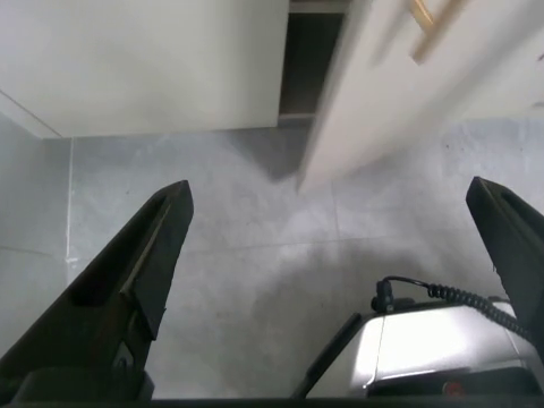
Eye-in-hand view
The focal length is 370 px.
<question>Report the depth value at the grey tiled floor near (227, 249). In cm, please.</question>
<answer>I'd say 75.8 centimetres.</answer>
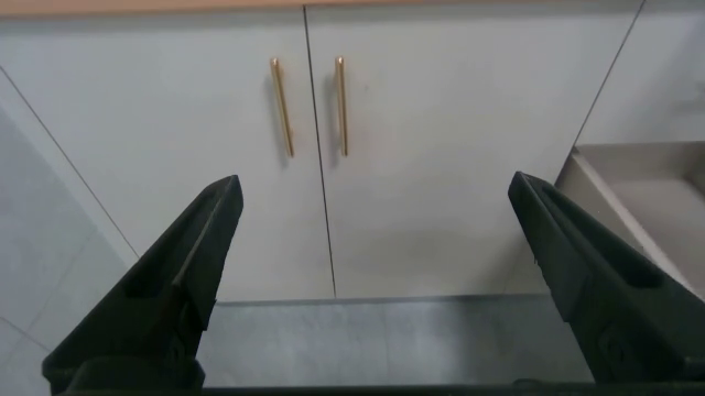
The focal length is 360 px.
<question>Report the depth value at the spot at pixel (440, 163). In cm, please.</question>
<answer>I'd say 55.5 centimetres.</answer>
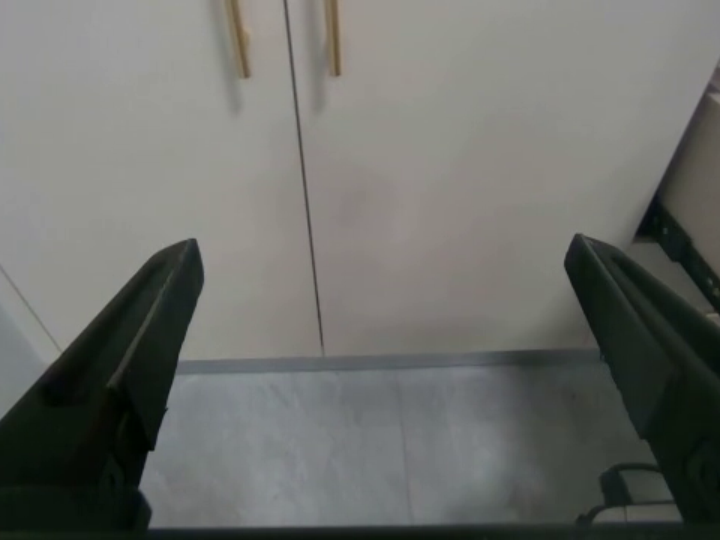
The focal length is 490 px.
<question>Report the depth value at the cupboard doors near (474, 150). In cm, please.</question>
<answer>I'd say 49.6 centimetres.</answer>
